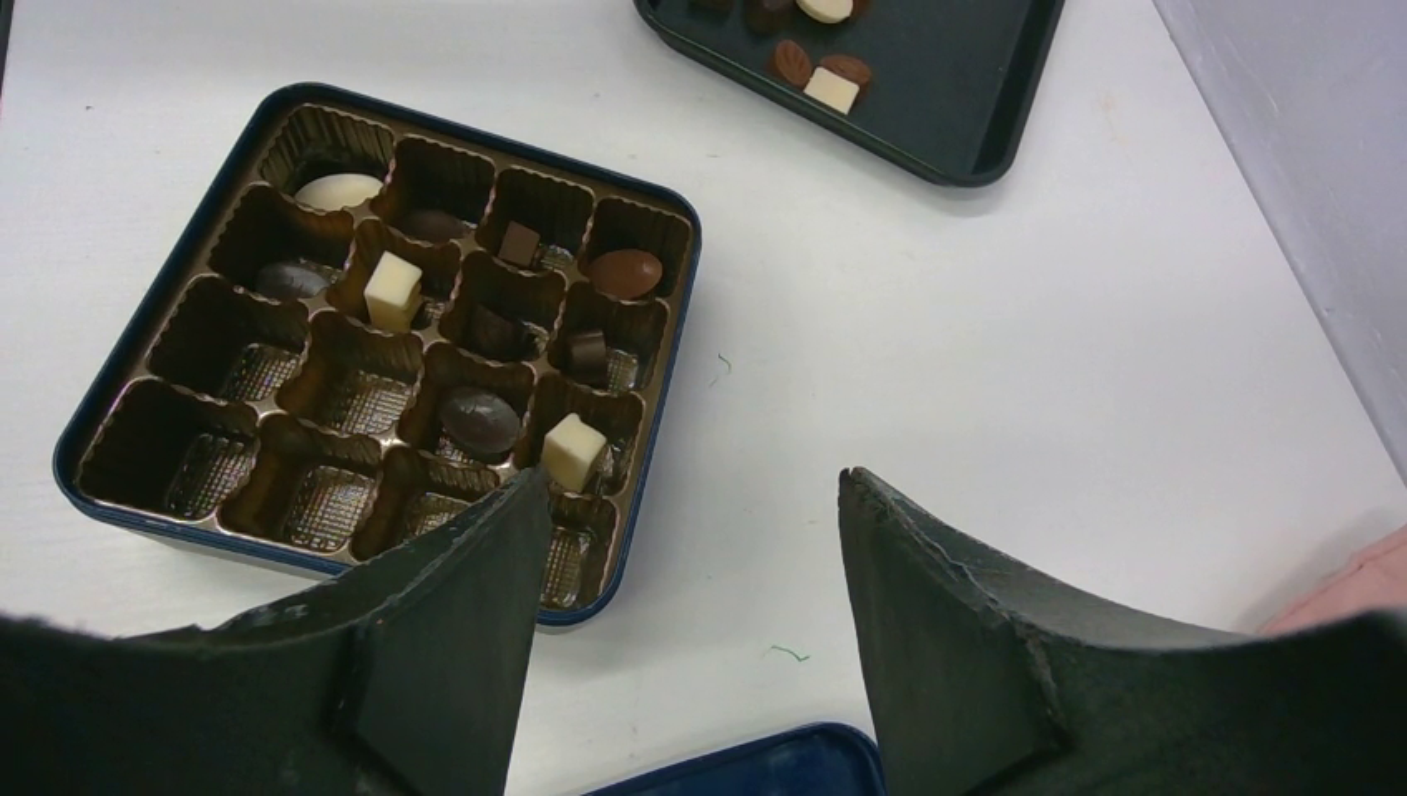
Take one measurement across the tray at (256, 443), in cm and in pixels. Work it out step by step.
Actual size ≈ 18.3 cm
Edges: (152, 287), (660, 418)
Apparent size = sqrt((660 - 152)^2 + (418 - 287)^2) = 525 px
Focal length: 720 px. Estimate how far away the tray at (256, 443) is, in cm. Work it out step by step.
Depth = focal length * actual size / apparent size = 720 * 18.3 / 525 = 25.1 cm
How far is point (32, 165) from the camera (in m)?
0.311
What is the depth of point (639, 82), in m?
0.398
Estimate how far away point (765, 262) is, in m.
0.374
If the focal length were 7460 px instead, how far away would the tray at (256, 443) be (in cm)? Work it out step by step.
Depth = focal length * actual size / apparent size = 7460 * 18.3 / 525 = 260.0 cm
